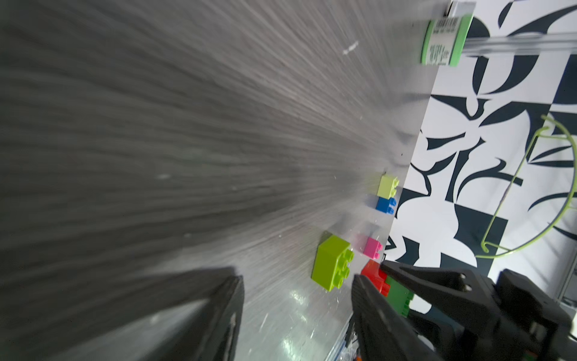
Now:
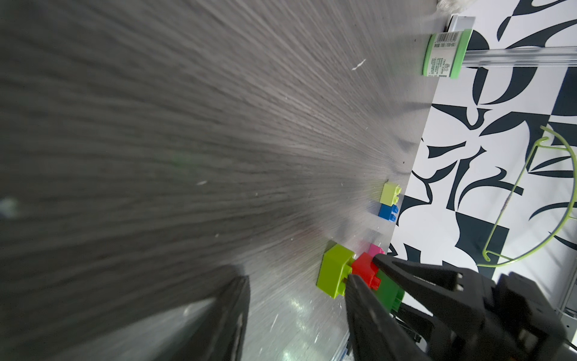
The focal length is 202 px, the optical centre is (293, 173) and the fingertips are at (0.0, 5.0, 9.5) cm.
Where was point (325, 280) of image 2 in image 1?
[320, 274]
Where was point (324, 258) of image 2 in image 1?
[318, 251]
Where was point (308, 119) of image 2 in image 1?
[293, 106]
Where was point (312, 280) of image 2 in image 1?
[305, 277]
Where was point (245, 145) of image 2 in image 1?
[218, 134]
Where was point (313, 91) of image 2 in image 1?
[298, 74]
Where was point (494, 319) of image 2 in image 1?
[505, 314]
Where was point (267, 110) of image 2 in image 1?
[242, 94]
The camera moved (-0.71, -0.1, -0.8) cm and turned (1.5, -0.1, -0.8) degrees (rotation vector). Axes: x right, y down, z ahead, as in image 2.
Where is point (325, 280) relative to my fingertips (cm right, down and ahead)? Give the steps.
Match in image 1: (320, 274)
Lens distortion: small
Without the rotation = (320, 274) rotated by (-1.5, 0.1, 0.8) degrees = (319, 281)
Disparity in x = 319 - 325 = -6 px, too small to triangulate
Depth by eye: about 17.8 cm
Right of the camera: about 2.8 cm
Down from the camera: about 8.8 cm
From the fingertips = (right, down, depth) - fingertips = (2.8, 8.8, 17.8) - (0.0, 5.0, 9.5) = (2.8, 3.8, 8.3) cm
Between the fingers? no
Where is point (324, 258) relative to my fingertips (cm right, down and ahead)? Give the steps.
Match in image 1: (318, 251)
Lens distortion: small
Without the rotation = (318, 251) rotated by (-1.5, 0.1, 0.8) degrees = (317, 258)
Disparity in x = 317 - 324 = -7 px, too small to triangulate
Depth by eye: about 17.8 cm
Right of the camera: about 2.7 cm
Down from the camera: about 7.0 cm
From the fingertips = (right, down, depth) - fingertips = (2.7, 7.0, 17.8) - (0.0, 5.0, 9.5) = (2.7, 2.0, 8.3) cm
Between the fingers? no
